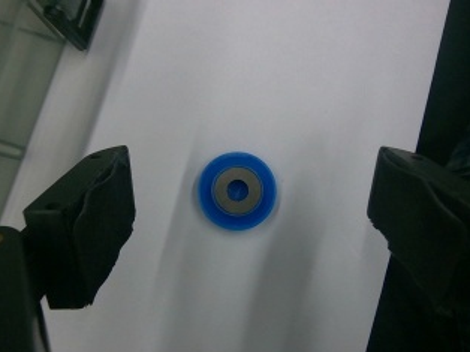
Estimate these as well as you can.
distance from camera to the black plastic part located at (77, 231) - 0.072 m.
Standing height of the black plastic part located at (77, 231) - 0.058 m.
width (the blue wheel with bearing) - 0.030 m.
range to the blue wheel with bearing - 0.125 m.
